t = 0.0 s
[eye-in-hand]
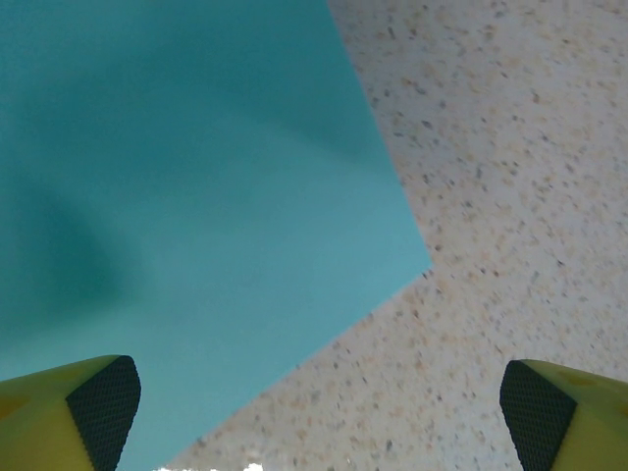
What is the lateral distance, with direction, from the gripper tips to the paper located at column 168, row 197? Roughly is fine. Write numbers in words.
Forty-five millimetres to the left
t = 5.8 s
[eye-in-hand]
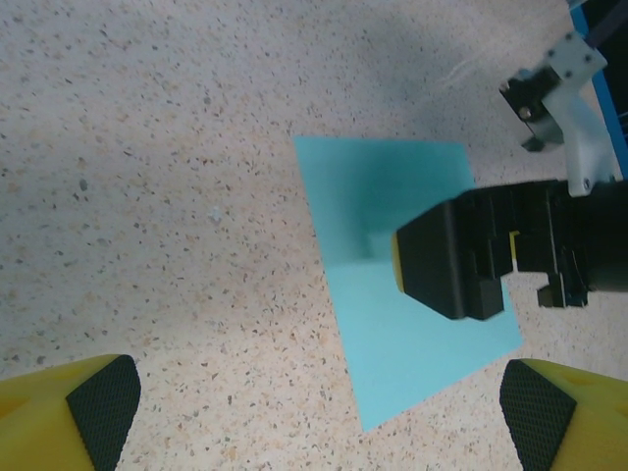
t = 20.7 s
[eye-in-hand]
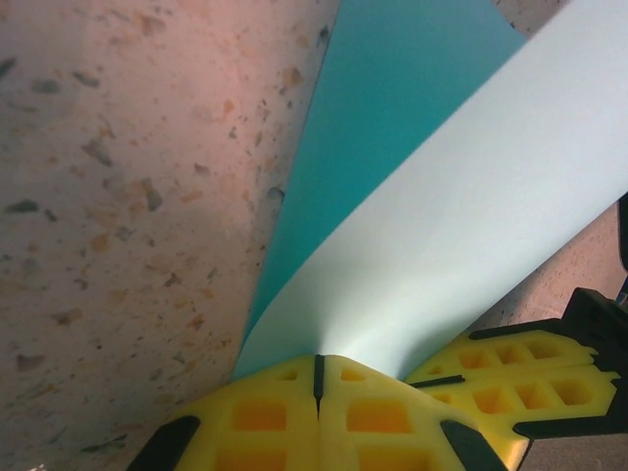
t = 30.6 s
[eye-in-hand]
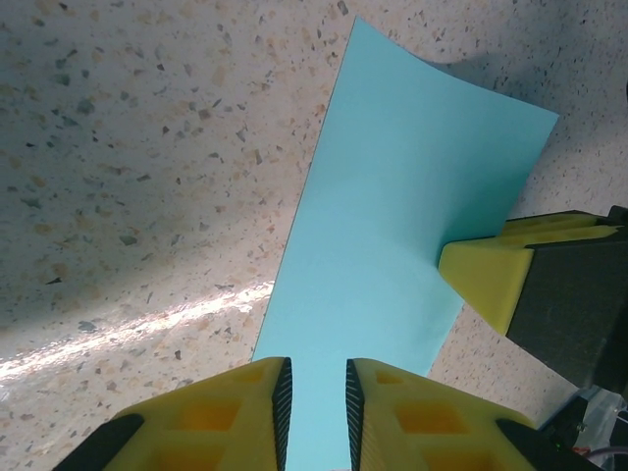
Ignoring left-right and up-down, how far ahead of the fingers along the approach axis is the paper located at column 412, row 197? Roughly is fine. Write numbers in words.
Eighty-six millimetres
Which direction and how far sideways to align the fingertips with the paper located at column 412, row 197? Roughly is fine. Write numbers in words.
Thirty-nine millimetres to the right
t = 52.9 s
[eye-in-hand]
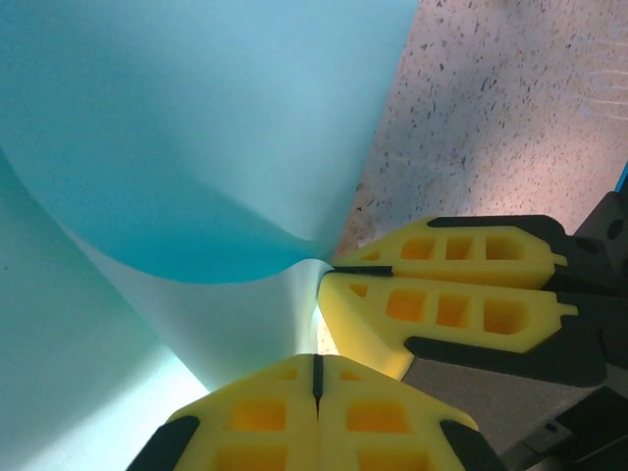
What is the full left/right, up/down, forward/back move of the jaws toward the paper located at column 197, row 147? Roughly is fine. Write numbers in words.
Twenty-seven millimetres to the left, fifty-two millimetres up and sixteen millimetres forward
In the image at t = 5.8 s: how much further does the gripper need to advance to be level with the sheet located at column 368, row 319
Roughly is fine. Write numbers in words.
One hundred thirty millimetres
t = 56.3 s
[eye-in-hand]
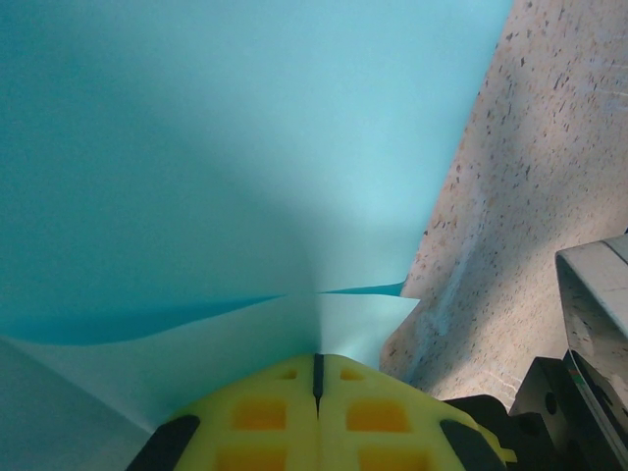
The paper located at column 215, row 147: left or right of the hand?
Left
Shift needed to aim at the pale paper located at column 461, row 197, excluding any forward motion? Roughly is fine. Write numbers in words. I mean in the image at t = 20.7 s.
Thirty-nine millimetres to the right and thirty-four millimetres up
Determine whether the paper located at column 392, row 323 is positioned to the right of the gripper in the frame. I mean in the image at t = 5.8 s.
Yes
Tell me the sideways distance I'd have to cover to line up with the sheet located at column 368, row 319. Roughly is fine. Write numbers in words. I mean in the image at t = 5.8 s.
Thirty-two millimetres to the right
